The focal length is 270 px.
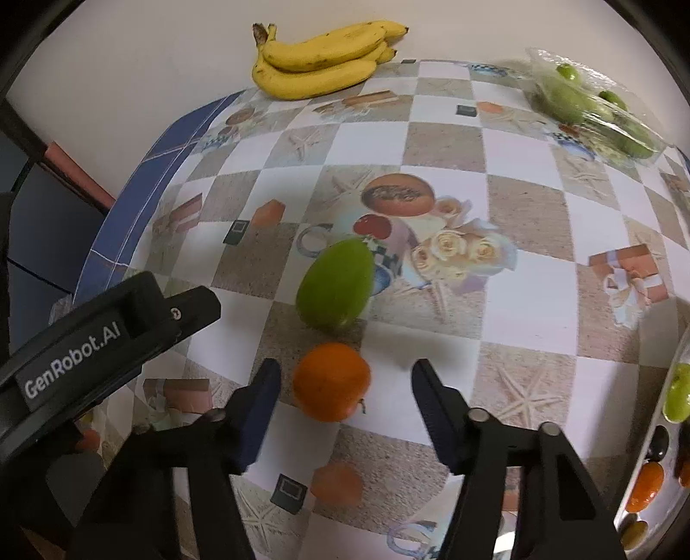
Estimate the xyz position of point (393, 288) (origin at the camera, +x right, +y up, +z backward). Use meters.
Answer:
(0.029, 0.005, -0.157)

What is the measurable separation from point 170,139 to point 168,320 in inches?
22.30

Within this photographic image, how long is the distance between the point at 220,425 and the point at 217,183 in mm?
265

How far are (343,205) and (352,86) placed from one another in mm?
213

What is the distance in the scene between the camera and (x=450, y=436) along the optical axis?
0.070m

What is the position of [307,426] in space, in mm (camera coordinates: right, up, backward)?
(-22, -77, -142)

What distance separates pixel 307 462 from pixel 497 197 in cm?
21.5

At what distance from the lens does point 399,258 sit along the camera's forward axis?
0.531ft

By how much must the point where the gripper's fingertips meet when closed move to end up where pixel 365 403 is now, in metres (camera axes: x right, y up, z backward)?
(0.011, -0.023, -0.009)

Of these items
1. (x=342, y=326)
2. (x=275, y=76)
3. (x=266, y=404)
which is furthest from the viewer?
(x=275, y=76)

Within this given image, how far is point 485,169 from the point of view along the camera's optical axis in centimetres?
16.5

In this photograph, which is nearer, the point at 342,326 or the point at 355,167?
the point at 342,326

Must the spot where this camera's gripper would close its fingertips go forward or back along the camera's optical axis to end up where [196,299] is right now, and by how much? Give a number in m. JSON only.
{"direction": "back", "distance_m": 0.020}

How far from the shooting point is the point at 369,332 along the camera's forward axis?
0.152 m

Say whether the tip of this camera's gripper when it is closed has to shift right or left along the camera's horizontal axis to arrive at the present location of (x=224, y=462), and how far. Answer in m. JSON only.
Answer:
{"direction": "left", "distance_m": 0.034}

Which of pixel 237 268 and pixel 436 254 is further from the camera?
pixel 237 268

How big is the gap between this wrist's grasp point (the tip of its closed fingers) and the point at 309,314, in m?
0.033

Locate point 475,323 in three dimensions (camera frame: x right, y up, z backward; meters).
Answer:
(0.075, -0.015, -0.136)

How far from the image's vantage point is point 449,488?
108mm

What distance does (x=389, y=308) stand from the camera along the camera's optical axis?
0.505 ft

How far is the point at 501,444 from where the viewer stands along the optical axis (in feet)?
0.188

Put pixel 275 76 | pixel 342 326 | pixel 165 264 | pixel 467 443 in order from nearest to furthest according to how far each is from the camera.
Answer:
pixel 467 443, pixel 342 326, pixel 165 264, pixel 275 76

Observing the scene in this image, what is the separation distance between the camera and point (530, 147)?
0.159 m

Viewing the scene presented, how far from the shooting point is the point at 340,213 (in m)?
0.186

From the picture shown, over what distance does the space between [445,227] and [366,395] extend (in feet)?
0.379

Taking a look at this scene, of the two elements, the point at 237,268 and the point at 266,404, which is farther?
the point at 237,268

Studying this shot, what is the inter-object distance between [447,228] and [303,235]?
10.2cm
